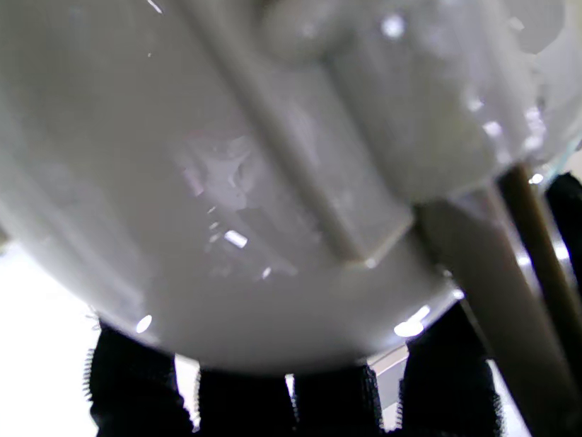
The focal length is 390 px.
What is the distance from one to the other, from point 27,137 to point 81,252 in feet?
0.061

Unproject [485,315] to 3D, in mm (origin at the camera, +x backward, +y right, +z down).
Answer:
(-59, 30, 15)

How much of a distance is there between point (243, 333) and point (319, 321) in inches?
0.53

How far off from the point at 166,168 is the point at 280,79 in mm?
20

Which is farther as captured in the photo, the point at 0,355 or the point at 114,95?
the point at 0,355

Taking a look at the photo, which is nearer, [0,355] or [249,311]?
[249,311]

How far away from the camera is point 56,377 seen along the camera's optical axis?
1.312 feet

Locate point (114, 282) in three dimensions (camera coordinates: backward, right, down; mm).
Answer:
(-62, -29, 10)

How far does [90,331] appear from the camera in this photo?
1.285 ft

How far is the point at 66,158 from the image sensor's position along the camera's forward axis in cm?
5.5

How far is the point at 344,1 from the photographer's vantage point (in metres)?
0.047

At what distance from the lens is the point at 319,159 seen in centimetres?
5.4

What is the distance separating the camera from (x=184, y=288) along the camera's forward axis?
63 millimetres

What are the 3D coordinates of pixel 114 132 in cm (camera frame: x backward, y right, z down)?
(-5.4, -2.5, -1.2)

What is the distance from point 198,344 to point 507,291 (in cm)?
5.1

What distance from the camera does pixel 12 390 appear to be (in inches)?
15.71

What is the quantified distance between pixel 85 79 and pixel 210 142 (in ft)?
0.060

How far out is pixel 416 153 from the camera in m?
0.054

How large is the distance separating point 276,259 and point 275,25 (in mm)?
33

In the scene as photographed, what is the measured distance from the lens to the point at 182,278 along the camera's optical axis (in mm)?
62

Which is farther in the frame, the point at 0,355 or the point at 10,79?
the point at 0,355
